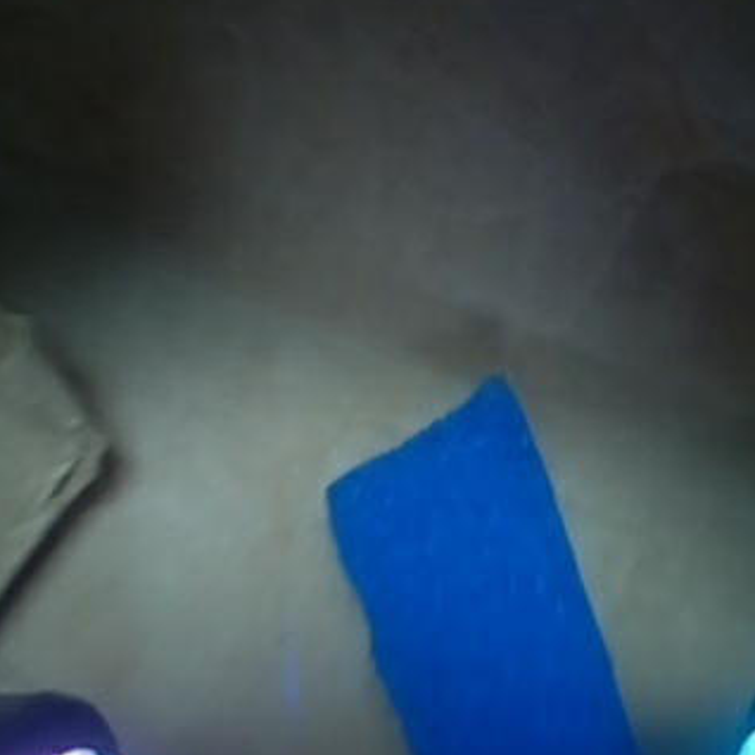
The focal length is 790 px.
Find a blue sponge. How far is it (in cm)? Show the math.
Pixel: (492, 661)
Edges: (404, 732), (609, 664)
Size in the image = sqrt((609 - 404)**2 + (732 - 664)**2) = 216 px
True size ~ 2.6 cm
Distance from the camera = focal length * true size / size in the image = 790 * 2.6 / 216 = 9.5 cm
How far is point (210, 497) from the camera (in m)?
0.120
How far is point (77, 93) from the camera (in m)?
0.108
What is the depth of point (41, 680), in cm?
11.6
